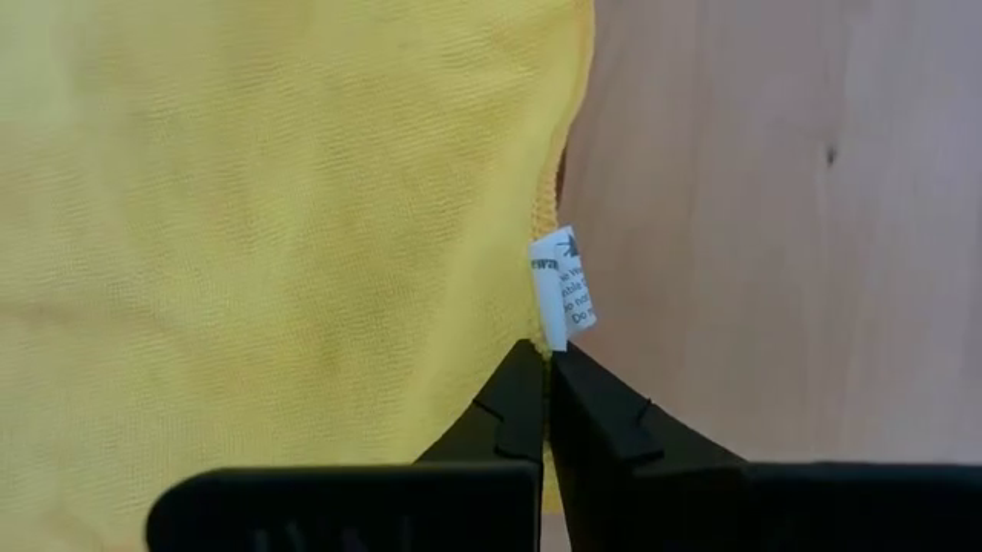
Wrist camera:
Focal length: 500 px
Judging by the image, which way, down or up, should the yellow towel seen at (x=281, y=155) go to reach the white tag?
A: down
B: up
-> A
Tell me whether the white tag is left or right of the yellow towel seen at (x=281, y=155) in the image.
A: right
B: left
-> A
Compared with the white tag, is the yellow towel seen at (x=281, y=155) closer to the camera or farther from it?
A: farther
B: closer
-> A
